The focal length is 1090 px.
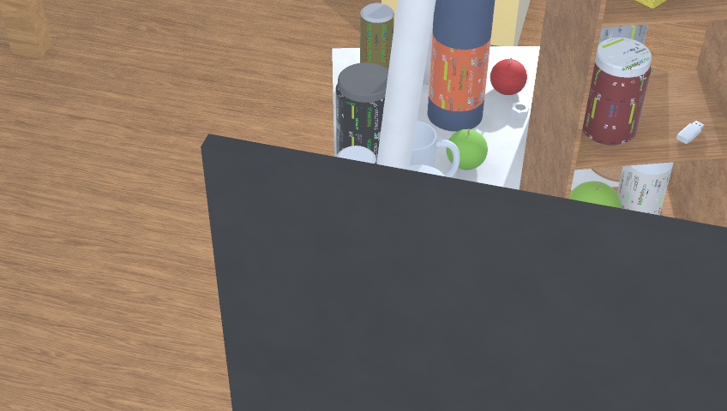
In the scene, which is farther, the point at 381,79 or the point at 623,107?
the point at 381,79

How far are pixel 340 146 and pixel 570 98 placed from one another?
1.410 ft

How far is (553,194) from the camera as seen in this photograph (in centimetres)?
140.5

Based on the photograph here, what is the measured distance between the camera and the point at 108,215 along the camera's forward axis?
8.648 ft

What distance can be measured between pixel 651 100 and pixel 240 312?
2.044 ft

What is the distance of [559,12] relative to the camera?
1.314m

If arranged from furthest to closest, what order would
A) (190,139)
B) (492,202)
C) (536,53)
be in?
(190,139), (536,53), (492,202)

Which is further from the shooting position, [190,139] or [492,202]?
[190,139]

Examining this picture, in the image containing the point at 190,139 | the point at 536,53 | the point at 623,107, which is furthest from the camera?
the point at 190,139

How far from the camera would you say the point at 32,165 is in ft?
9.079

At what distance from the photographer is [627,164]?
4.361 ft

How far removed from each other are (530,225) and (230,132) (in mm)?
1985

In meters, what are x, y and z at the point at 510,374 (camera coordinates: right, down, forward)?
(0.149, 0.172, 1.106)

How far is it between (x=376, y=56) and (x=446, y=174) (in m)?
0.270

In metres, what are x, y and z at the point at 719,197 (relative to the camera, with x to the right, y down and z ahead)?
(0.468, -0.011, 1.429)

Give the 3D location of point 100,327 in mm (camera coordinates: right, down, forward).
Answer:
(-574, 267, 2375)

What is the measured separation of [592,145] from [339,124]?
16.02 inches

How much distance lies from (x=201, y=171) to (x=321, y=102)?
415 mm

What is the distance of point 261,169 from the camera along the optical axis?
100.4cm

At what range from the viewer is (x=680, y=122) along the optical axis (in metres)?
1.384

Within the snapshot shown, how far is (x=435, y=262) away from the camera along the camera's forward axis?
3.366ft

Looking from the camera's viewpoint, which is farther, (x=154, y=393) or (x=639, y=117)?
(x=154, y=393)

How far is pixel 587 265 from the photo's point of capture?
3.206 feet
